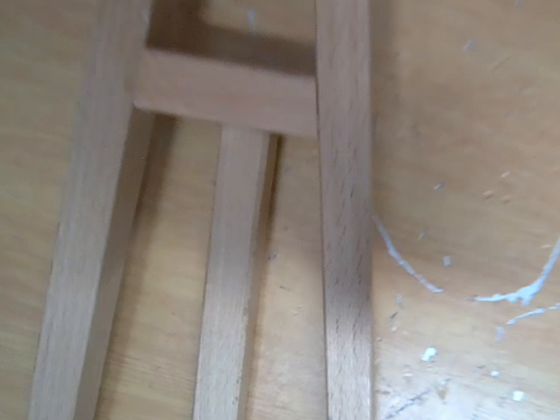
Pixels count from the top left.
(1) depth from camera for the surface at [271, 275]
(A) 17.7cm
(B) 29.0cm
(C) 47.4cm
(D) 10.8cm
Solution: (A) 17.7cm
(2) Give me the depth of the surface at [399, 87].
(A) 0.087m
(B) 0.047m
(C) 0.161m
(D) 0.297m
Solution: (C) 0.161m
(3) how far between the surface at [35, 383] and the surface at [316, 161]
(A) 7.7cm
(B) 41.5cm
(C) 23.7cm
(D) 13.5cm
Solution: (D) 13.5cm
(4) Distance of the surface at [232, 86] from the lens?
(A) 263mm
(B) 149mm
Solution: (B) 149mm
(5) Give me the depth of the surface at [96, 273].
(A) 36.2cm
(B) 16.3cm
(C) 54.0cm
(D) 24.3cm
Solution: (B) 16.3cm
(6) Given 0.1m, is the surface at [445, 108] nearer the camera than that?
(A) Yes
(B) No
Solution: (B) No
